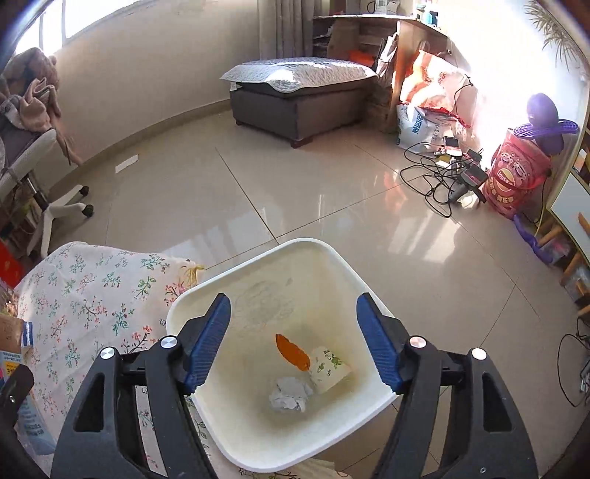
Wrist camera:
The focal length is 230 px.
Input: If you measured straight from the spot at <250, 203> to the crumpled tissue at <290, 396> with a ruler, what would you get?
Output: 0.586 metres
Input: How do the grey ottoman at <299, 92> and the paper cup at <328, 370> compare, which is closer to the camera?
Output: the paper cup
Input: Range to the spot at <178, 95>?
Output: 1.188 metres
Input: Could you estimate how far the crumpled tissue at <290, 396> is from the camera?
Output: 0.310 metres
